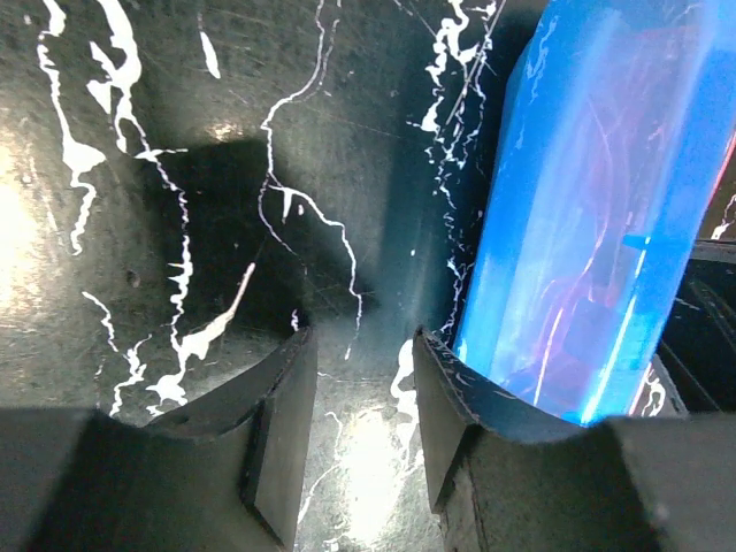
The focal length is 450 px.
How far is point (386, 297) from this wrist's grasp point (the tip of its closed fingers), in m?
0.019

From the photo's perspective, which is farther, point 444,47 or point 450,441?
point 444,47

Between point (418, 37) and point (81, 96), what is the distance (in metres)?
0.090

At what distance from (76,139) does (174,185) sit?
23 mm

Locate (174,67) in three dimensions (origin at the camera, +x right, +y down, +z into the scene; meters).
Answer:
(-0.047, -0.052, 0.108)

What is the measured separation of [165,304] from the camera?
0.418ft

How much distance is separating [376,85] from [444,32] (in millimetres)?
27

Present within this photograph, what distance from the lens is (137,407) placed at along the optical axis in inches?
5.31

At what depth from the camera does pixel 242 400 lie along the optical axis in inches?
3.35

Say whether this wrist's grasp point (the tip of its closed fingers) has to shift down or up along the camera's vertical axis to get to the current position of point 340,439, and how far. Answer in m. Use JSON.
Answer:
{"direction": "down", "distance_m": 0.043}

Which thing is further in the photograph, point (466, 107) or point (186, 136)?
point (466, 107)

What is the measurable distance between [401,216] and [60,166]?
96 mm

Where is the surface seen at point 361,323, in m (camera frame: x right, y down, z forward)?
(-0.003, 0.015, 0.160)

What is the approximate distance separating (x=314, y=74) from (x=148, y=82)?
1.65 inches

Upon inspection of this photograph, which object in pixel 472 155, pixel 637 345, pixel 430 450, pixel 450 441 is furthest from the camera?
pixel 472 155

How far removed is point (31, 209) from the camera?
106mm

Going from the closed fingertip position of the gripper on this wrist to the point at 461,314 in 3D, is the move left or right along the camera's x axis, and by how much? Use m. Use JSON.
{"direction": "right", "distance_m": 0.038}

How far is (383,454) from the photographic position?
0.189 meters

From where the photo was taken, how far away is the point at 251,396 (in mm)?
87

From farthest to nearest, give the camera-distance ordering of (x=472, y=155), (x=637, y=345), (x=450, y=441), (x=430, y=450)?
(x=472, y=155) → (x=637, y=345) → (x=430, y=450) → (x=450, y=441)

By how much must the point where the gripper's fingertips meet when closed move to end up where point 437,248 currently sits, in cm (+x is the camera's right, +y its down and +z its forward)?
(2.6, -3.1, 1.3)

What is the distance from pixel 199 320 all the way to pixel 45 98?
67 millimetres

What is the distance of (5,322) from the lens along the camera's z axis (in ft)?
0.367

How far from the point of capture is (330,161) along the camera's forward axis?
13.3cm

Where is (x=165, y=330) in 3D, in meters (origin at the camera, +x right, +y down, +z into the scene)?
(-0.060, 0.015, 0.130)

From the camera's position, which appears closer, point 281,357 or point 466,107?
point 281,357

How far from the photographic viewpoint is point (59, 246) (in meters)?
0.111
